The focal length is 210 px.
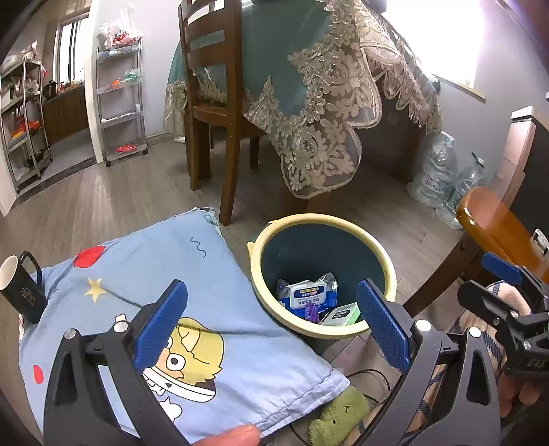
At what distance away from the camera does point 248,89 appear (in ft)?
1.59

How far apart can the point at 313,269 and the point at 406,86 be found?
0.66 m

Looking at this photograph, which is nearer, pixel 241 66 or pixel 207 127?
pixel 241 66

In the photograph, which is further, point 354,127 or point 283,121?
point 283,121

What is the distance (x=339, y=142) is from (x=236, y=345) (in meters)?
0.38

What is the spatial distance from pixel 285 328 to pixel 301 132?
34.7 centimetres

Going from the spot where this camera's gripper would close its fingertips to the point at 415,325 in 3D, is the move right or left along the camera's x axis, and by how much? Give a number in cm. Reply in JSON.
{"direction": "right", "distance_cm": 5.7}

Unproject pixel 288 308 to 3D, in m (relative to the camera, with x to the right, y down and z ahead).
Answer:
(0.037, 0.197, 0.467)

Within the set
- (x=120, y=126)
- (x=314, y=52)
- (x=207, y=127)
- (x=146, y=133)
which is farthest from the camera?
(x=146, y=133)

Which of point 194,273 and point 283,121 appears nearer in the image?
point 194,273

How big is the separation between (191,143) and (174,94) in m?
0.25

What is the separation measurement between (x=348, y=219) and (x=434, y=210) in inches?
28.57

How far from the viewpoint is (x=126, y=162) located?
118.6 cm

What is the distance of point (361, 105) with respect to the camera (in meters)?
0.30

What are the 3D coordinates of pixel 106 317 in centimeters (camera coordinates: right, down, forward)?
(-27.1, 15.1, 24.0)

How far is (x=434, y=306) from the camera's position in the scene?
0.56 metres

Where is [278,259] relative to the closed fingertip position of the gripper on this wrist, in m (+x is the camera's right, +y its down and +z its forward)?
(0.013, 0.041, 0.318)

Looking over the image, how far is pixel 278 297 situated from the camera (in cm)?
48.0

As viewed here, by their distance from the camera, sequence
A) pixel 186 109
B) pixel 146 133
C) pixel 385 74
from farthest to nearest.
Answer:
pixel 146 133 > pixel 186 109 > pixel 385 74

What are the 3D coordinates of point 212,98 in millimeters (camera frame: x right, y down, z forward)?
(-212, -449, 634)

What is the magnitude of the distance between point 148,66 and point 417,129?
192.7 cm

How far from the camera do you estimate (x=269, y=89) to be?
0.41m

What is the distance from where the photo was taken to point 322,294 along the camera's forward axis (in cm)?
49.0

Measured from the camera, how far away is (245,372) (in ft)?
0.72

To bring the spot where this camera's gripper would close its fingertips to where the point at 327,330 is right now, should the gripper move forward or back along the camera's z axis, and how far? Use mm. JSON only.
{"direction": "forward", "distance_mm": 117}

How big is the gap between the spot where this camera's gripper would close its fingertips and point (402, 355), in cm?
9.0

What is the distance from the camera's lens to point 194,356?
0.23 metres
